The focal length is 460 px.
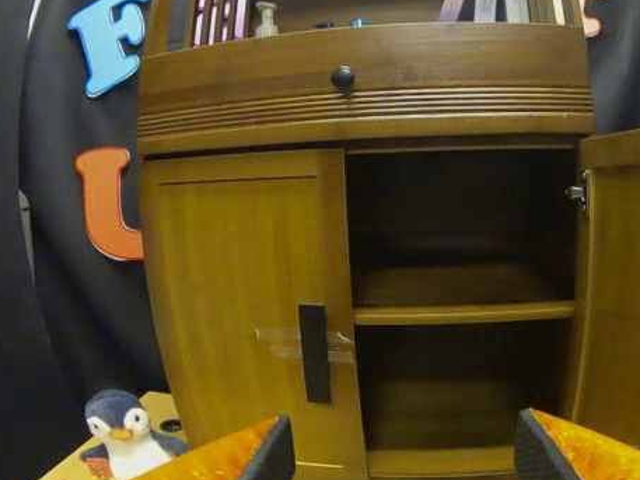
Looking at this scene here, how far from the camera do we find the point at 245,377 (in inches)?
21.50

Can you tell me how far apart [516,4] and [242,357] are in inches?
27.80

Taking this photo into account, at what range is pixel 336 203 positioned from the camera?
48.2cm

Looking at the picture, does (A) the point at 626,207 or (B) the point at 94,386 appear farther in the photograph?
(B) the point at 94,386

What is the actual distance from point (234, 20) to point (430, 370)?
2.761 feet

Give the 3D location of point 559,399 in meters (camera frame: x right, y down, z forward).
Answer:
(0.312, 0.252, 0.507)

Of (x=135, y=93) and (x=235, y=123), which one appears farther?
(x=135, y=93)

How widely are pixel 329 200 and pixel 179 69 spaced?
26.8 centimetres

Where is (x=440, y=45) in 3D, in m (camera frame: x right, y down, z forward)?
(0.122, -0.240, 0.430)

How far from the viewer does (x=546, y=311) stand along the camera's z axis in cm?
45.4

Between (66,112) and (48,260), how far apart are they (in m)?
0.406

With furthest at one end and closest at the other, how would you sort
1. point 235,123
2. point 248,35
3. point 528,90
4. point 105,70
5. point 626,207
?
point 105,70
point 248,35
point 235,123
point 528,90
point 626,207

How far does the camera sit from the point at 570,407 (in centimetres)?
44.3

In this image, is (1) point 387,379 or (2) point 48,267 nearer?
(1) point 387,379

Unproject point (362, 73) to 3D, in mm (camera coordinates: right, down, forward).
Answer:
(40, -204, 454)

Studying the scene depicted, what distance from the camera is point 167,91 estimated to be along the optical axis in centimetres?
50.6

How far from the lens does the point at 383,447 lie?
2.001 feet

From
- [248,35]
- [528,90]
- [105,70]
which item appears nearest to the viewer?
[528,90]

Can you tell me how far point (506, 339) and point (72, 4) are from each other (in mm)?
1409

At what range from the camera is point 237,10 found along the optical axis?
73.4 cm

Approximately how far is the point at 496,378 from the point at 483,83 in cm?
64.6

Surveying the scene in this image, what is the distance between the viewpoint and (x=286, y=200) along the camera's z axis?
0.494 meters

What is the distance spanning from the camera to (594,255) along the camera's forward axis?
395 mm
